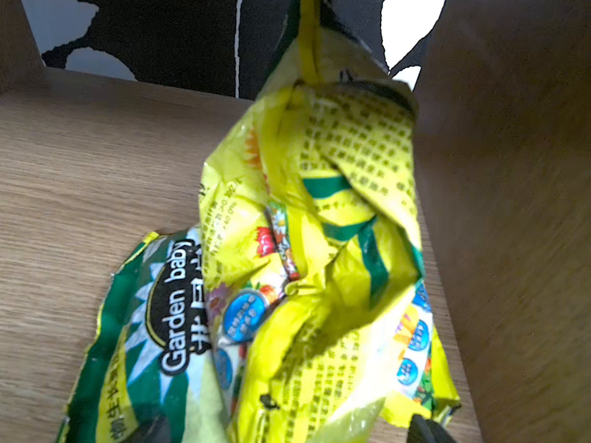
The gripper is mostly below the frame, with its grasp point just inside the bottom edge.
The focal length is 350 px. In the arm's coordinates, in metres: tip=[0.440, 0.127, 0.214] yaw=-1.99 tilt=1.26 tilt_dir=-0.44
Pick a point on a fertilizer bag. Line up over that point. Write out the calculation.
Fertilizer bag: pixel (303, 267)
Going straight down, the gripper lands at: (286, 434)
Gap right in the picture ≈ 0.001 m
Gap up in the picture ≈ 0.024 m
Picture right, in the arm's axes = (cos(yaw), sin(yaw)) = (cos(-1.99), sin(-1.99)) = (-0.407, -0.913)
Picture up, in the arm's axes = (-sin(yaw), cos(yaw)) = (0.913, -0.407)
Move = gap right × picture right + gap up × picture up = 0.001 × (-0.407, -0.913) + 0.024 × (0.913, -0.407) = (0.022, -0.011) m
Target = tip + move = (0.440, 0.127) + (0.022, -0.011) = (0.462, 0.116) m
Length of the move = √(0.022² + (-0.011)²) = 0.025 m
Already lined up (within 0.02 m)? 0.025 ≥ 0.02, so no
